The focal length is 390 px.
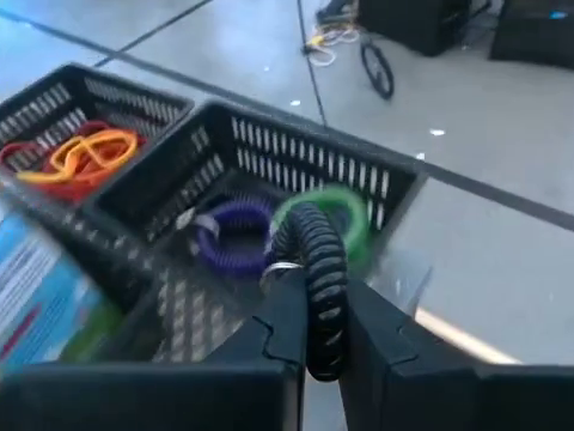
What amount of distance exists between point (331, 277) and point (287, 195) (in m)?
0.171

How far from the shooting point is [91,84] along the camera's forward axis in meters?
0.342

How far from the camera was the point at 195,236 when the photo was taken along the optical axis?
0.254 meters

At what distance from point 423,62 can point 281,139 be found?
6.961 feet

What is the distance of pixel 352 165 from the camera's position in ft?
0.750

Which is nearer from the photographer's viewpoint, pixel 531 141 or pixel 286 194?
pixel 286 194

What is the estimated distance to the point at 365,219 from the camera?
21.3 cm

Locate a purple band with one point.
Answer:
(233, 228)

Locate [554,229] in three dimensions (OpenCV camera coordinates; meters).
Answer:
(0.916, 0.047, 1.314)

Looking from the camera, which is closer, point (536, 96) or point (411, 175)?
point (411, 175)

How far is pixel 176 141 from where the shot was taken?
0.812 feet

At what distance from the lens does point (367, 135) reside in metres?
1.746

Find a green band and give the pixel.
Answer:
(341, 214)

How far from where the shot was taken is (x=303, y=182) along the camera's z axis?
259mm

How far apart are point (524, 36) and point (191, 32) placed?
1.960m

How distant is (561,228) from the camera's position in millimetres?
1313

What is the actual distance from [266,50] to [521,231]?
169.6 cm

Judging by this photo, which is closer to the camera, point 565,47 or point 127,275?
point 127,275

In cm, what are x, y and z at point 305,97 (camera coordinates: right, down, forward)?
(9.3, -59.3, 195.5)
